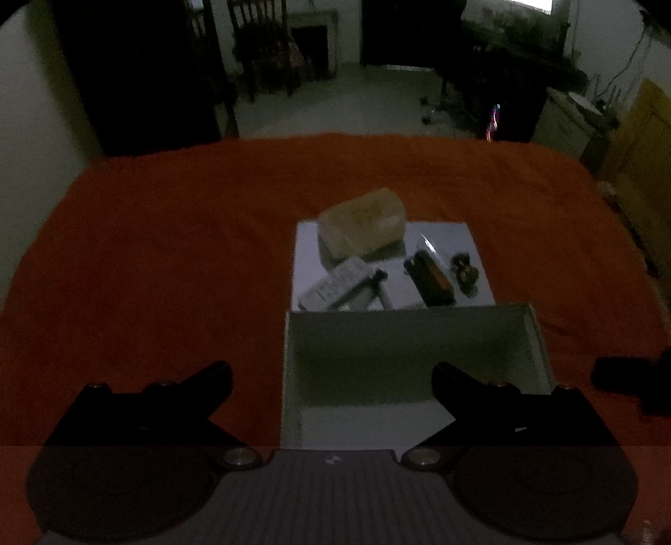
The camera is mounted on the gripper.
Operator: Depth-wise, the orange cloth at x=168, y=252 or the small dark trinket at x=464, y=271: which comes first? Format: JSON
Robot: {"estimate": "small dark trinket"}
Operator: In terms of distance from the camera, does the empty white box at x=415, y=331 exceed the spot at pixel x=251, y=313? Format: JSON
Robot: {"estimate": false}
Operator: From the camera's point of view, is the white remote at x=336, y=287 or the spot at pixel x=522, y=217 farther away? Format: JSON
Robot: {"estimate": "spot at pixel x=522, y=217"}
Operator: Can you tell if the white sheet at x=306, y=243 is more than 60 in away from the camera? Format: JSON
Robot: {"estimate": false}
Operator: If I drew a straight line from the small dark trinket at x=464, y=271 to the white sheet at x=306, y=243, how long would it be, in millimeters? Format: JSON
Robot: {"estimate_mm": 291}
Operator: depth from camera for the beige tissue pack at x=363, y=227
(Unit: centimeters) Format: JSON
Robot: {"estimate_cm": 54.7}
